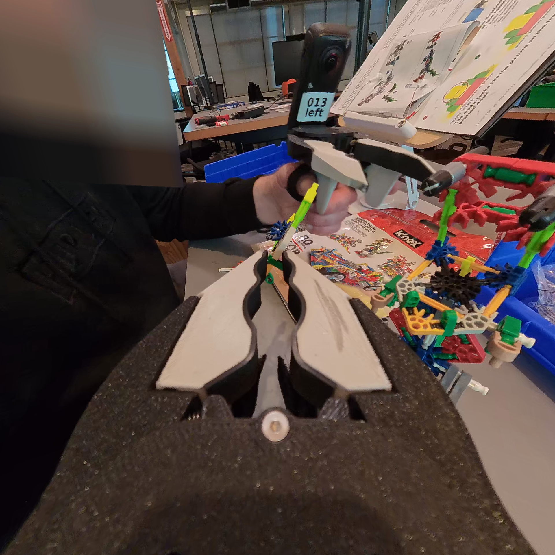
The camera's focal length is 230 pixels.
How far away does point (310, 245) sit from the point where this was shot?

approx. 44.5 centimetres

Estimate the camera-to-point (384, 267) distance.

approx. 37.1 centimetres

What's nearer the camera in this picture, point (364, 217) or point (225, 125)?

point (364, 217)

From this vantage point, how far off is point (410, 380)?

approx. 6.5 centimetres

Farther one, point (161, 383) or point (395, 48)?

point (395, 48)

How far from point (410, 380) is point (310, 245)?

approx. 39.1 centimetres

